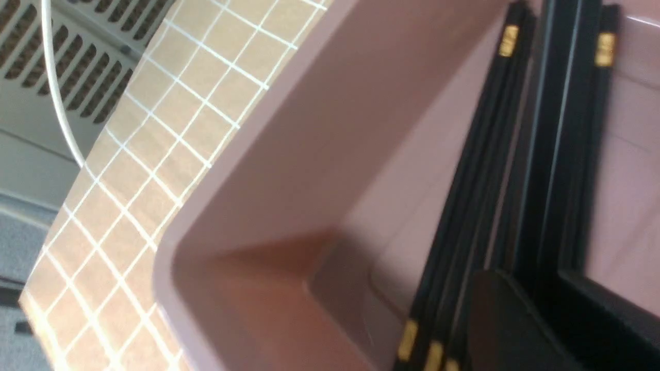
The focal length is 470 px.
1. The spot at (236,273) is how far from the spot at (338,139) (mm)?
99 millimetres
2. For this image, determine the depth of the spot at (642,171). (Unit: mm)
223 millimetres
3. What distance is the spot at (320,320) from the camera at (mm)?
280 millimetres
4. Judge whether the spot at (236,273) lies more than 500 millimetres away from the camera. Yes or no?
no
5. Let me check the distance from the spot at (380,223) to the spot at (320,320). (Unit: mm)
68 millimetres
6. Compute the depth of the spot at (380,223) in camera coordinates. (Unit: mm)
285 millimetres
7. At what distance from the camera does the spot at (338,139) appear (mm)?
272 millimetres
